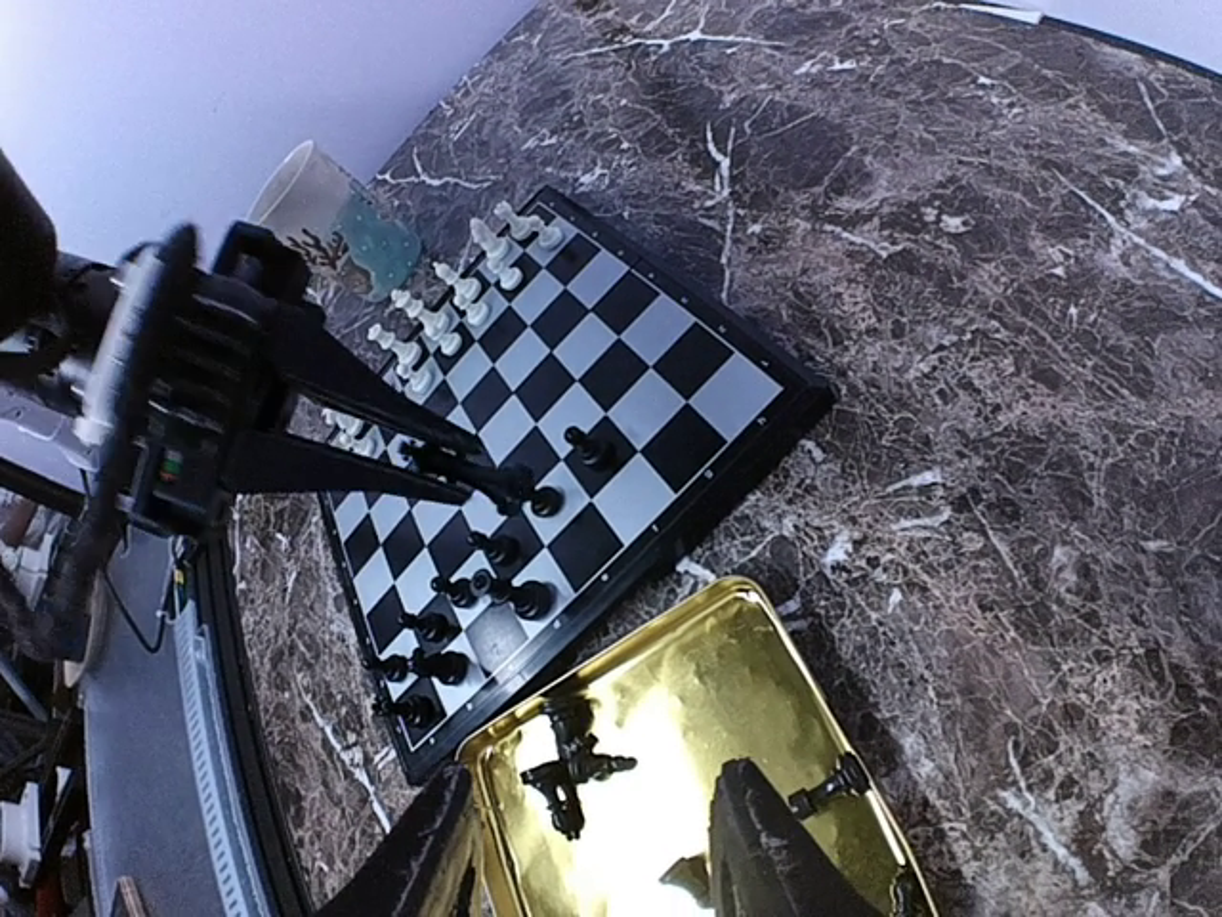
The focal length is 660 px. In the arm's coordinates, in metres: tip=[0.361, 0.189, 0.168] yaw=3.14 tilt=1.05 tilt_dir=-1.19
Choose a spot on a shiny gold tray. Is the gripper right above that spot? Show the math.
Shiny gold tray: pixel (711, 686)
Spot straight below the gripper: (824, 775)
Gap right in the image: about -0.047 m
Gap up in the image: about 0.040 m
Image right, in the arm's axes = (cos(yaw), sin(yaw)) = (cos(3.14), sin(3.14)) = (-1.000, 0.002)
Image up, in the arm's axes = (-sin(yaw), cos(yaw)) = (-0.002, -1.000)
Move = gap right * image right + gap up * image up = -0.047 * (-1.000, 0.002) + 0.040 * (-0.002, -1.000) = (0.047, -0.040) m
New position = tip + move = (0.361, 0.189) + (0.047, -0.040) = (0.408, 0.149) m
Distance to move = sqrt(0.047^2 + (-0.040)^2) = 0.062 m
Lined up (within 0.02 m)? 0.062 >= 0.02, so no
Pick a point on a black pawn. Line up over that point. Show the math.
Black pawn: pixel (596, 453)
Spot straight below the gripper: (824, 775)
Gap right in the image: about -0.087 m
Gap up in the image: about 0.150 m
Image right, in the arm's axes = (cos(yaw), sin(yaw)) = (cos(3.14), sin(3.14)) = (-1.000, 0.002)
Image up, in the arm's axes = (-sin(yaw), cos(yaw)) = (-0.002, -1.000)
Move = gap right * image right + gap up * image up = -0.087 * (-1.000, 0.002) + 0.150 * (-0.002, -1.000) = (0.087, -0.150) m
New position = tip + move = (0.361, 0.189) + (0.087, -0.150) = (0.448, 0.039) m
Distance to move = sqrt(0.087^2 + (-0.150)^2) = 0.173 m
Lined up before the move (within 0.02 m)? 0.173 >= 0.02, so no
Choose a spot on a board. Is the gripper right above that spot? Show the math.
Board: pixel (608, 348)
Spot straight below the gripper: (824, 775)
Gap right in the image: about -0.083 m
Gap up in the image: about 0.213 m
Image right, in the arm's axes = (cos(yaw), sin(yaw)) = (cos(3.14), sin(3.14)) = (-1.000, 0.002)
Image up, in the arm's axes = (-sin(yaw), cos(yaw)) = (-0.002, -1.000)
Move = gap right * image right + gap up * image up = -0.083 * (-1.000, 0.002) + 0.213 * (-0.002, -1.000) = (0.083, -0.213) m
New position = tip + move = (0.361, 0.189) + (0.083, -0.213) = (0.444, -0.024) m
Distance to move = sqrt(0.083^2 + (-0.213)^2) = 0.229 m
Lined up (within 0.02 m)? 0.229 >= 0.02, so no
